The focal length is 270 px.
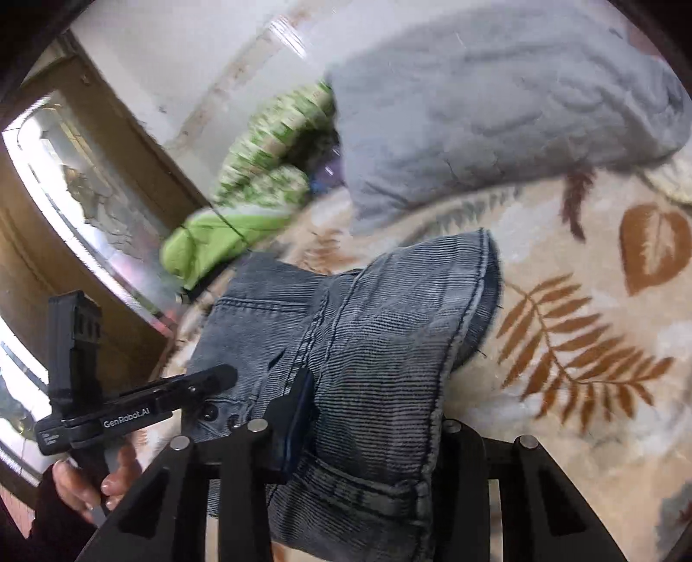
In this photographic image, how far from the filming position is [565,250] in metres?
0.199

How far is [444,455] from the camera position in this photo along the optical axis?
67 millimetres

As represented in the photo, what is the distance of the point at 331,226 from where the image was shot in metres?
0.493

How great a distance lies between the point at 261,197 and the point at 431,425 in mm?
586

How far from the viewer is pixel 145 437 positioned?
0.383m

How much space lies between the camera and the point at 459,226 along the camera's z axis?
0.307 meters

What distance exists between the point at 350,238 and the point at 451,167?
0.204m

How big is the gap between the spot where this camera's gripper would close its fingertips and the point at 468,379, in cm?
10.9

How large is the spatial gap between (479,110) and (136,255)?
116.4 centimetres

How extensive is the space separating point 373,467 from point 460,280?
3.14 inches

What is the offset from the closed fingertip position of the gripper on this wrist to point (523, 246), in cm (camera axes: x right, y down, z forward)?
(18.1, -9.8, 10.3)

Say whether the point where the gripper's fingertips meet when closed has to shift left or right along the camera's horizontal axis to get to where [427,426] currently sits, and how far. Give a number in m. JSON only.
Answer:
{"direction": "right", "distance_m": 0.021}

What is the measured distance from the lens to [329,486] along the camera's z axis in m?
0.072

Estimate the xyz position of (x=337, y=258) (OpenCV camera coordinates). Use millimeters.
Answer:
(-20, -73, 414)

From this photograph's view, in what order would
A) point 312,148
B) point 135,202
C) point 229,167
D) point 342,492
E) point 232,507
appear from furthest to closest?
point 135,202
point 312,148
point 229,167
point 342,492
point 232,507

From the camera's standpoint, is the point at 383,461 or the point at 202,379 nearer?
the point at 383,461

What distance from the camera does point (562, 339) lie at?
15.9 centimetres

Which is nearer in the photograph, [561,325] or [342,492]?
[342,492]

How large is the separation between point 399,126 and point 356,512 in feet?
1.362

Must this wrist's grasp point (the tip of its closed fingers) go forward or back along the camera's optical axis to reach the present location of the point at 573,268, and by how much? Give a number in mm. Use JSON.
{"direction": "forward", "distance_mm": 54}

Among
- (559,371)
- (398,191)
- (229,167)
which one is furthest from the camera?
(229,167)

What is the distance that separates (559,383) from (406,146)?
33.1cm

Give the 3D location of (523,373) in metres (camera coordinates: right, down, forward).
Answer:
(0.129, 0.051, 0.164)

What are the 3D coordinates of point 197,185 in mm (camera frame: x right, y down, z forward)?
(-710, -554, 996)

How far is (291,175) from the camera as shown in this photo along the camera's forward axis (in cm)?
54.3

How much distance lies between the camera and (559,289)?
0.601ft

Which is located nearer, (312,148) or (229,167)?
(229,167)
